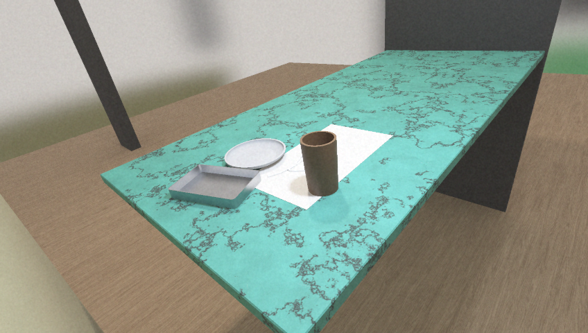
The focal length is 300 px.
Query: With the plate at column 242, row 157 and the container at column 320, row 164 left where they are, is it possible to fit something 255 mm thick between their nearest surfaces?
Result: No
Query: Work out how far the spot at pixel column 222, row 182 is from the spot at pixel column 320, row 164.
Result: 269 mm
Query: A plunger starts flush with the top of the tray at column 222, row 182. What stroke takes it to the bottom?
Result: 22 mm
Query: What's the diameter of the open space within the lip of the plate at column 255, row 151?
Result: 155 mm
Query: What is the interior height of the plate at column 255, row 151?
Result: 18 mm
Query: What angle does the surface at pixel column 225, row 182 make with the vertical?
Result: 90°
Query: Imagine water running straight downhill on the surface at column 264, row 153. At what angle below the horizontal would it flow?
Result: 0°
